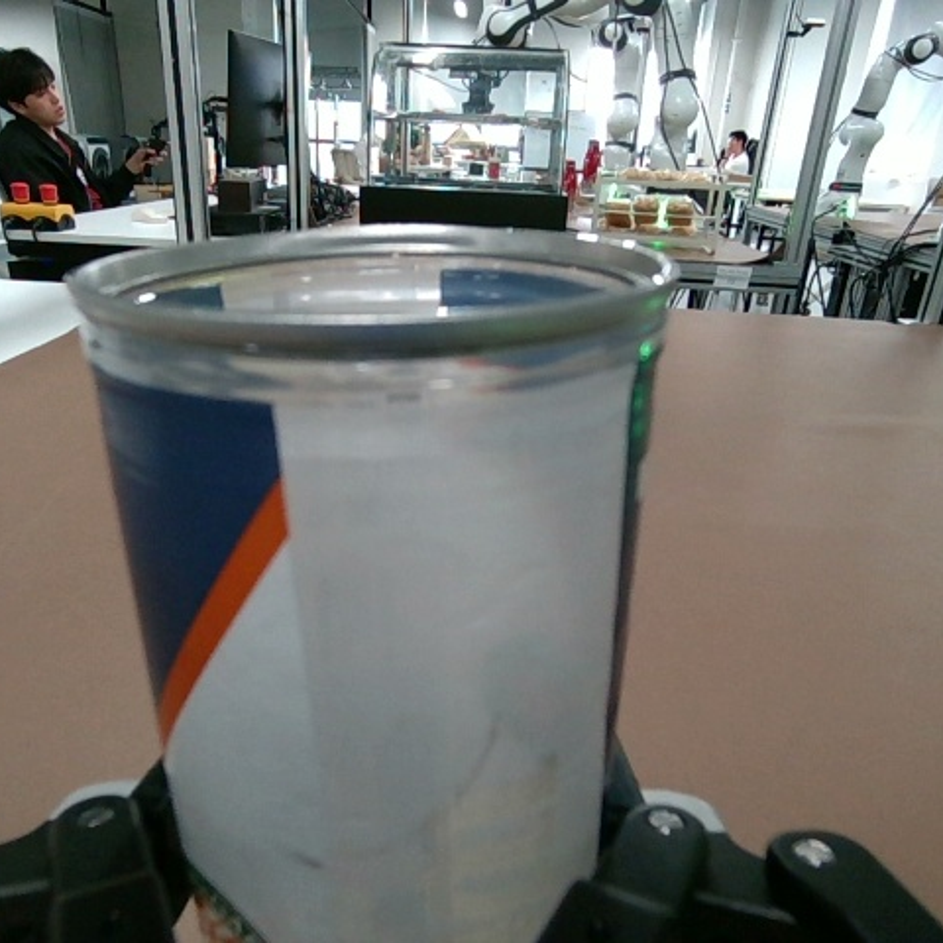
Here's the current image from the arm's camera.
On the wrist cam picture, the can at (x=389, y=592) is away from where the fingers aim, vertically, by 5.7 cm up.
